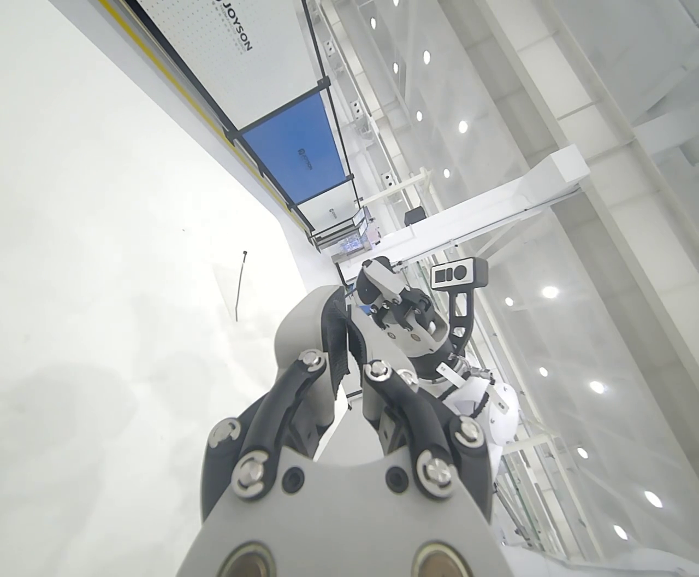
distance from camera to the spot at 297,175?
2.66 meters
Give an estimate of the distance between the spot at 505,62 and the spot at 289,111.
2.69 meters
Measure how much further back the spot at 289,111 is relative to the spot at 390,276.
1.73 meters
What's the range from the camera to the spot at 550,429?
4.18 meters
Report the depth value at the spot at 505,62.
2.73 meters
